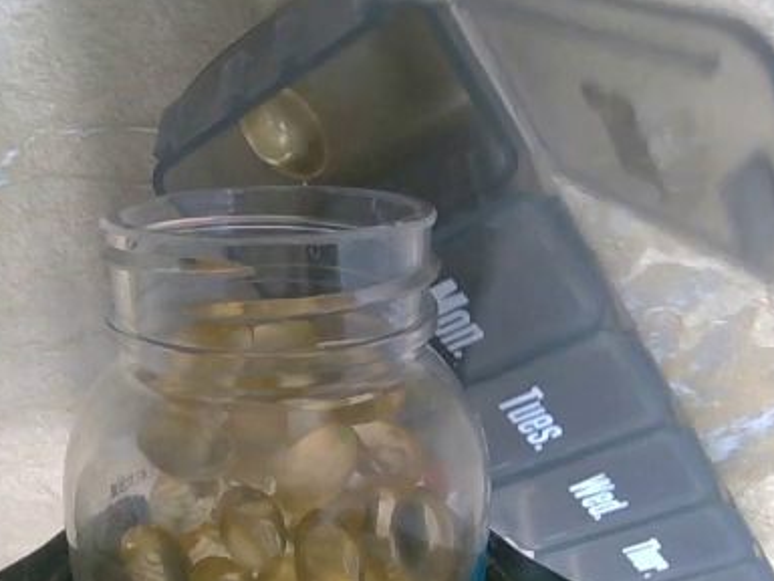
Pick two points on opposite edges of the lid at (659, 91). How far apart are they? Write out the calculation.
Real span ≈ 2.8 cm
Opposite edges: (606, 197), (702, 10)
Span in pixels = √((702 - 606)² + (197 - 10)²) = 210 px
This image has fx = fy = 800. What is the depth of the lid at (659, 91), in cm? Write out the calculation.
Depth = focal length · real span / span in pixels = 800 · 2.8 / 210 = 10.7 cm
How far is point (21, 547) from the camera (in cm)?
19.1
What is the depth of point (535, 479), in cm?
13.8
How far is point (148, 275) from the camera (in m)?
0.088
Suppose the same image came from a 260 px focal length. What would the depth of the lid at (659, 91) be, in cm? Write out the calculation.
Depth = focal length · real span / span in pixels = 260 · 2.8 / 210 = 3.5 cm
